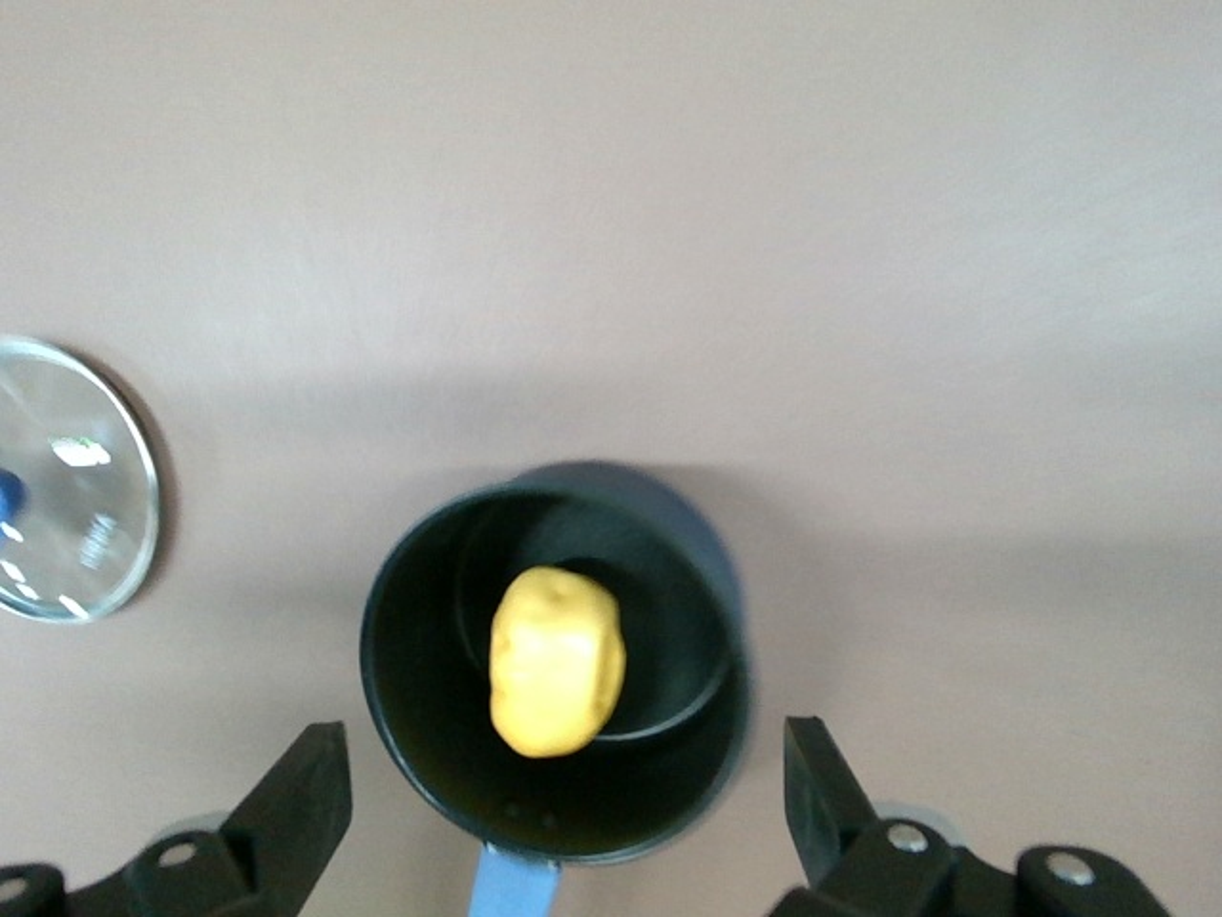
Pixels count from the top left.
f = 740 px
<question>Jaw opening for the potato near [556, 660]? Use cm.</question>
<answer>Approximately 6.6cm.</answer>
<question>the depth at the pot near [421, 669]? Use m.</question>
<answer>Its depth is about 0.358m.</answer>
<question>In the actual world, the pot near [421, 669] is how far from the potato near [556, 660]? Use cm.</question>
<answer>roughly 7.8cm</answer>
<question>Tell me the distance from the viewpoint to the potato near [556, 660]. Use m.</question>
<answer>Close to 0.324m.</answer>
